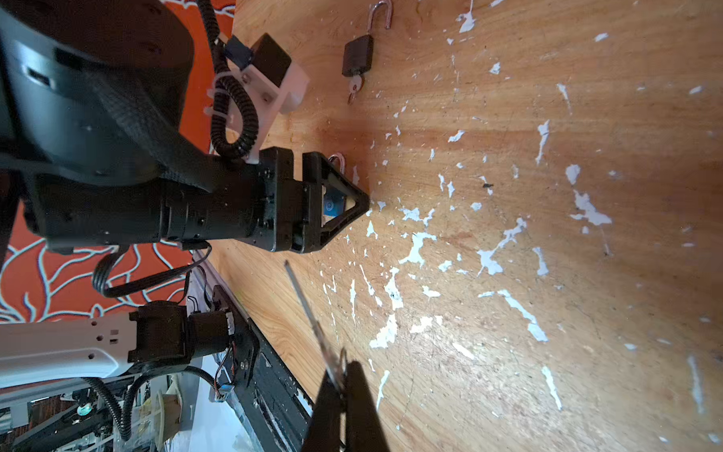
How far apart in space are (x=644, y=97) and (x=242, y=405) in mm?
517

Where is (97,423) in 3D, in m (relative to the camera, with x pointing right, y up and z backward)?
(-1.024, -0.719, -0.983)

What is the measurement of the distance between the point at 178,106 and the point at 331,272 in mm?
201

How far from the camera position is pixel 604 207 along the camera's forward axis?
0.466 feet

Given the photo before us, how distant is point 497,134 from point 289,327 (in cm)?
29.3

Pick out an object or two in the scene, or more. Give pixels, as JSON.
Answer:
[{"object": "thin metal key", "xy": [313, 319]}]

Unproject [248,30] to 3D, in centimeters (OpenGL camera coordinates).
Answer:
(-21.5, 34.7, -49.3)

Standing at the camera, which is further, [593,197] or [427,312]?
[427,312]

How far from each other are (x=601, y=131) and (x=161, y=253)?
30.71 inches

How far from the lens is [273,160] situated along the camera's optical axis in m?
0.17

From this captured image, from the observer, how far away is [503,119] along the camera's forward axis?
177 mm

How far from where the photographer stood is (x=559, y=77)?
0.16 m

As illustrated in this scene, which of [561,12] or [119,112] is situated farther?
[561,12]

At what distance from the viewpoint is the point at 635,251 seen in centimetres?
13.4

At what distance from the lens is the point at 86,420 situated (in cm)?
96.3

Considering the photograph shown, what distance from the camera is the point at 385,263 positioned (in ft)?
0.77

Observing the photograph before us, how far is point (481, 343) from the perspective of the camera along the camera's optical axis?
6.99 inches

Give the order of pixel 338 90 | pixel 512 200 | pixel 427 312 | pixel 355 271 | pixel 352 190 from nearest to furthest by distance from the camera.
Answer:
pixel 512 200
pixel 427 312
pixel 352 190
pixel 355 271
pixel 338 90
